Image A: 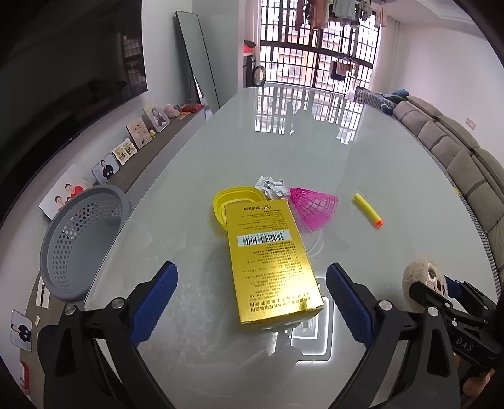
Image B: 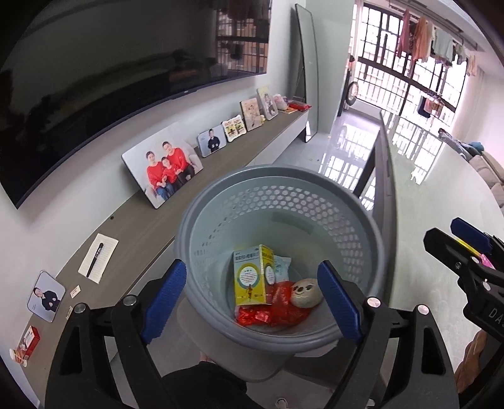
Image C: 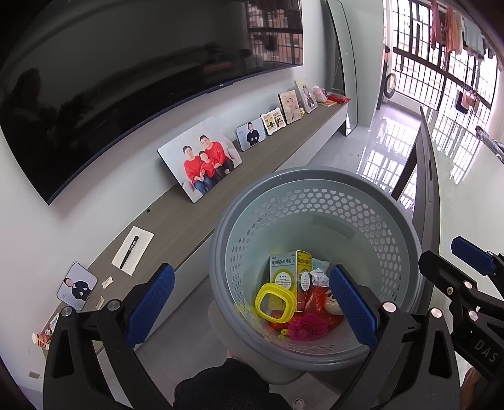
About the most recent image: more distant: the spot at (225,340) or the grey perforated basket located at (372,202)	the spot at (225,340)
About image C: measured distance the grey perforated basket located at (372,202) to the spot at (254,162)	26 inches
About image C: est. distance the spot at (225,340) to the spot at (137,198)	23 inches
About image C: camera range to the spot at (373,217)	10 inches
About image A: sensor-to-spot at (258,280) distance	5 inches
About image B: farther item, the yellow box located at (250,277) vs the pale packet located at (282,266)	the pale packet
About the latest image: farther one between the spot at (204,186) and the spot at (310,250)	the spot at (204,186)
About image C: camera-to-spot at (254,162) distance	33 inches
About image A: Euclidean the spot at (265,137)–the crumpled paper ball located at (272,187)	9 inches
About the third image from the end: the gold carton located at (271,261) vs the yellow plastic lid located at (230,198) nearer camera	the gold carton
